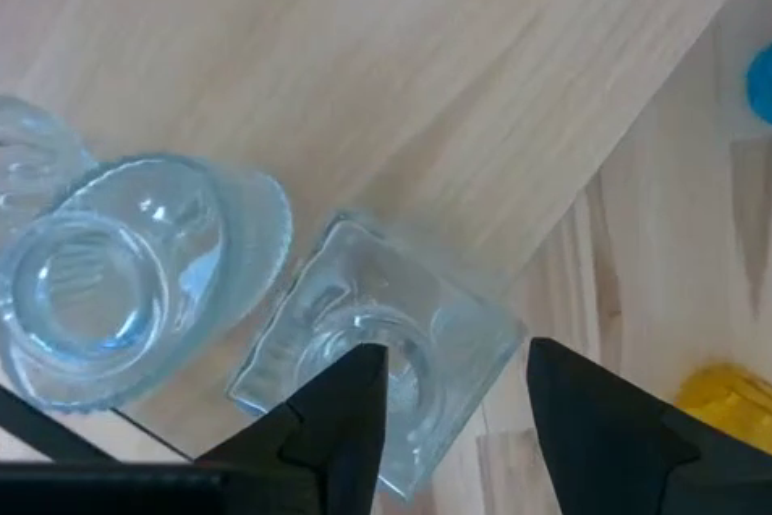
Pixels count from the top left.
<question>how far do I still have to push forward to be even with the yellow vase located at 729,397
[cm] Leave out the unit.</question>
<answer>18.0</answer>
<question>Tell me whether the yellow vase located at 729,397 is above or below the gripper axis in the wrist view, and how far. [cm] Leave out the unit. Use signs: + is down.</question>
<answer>+12.9</answer>
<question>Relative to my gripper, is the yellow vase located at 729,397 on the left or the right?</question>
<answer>right</answer>
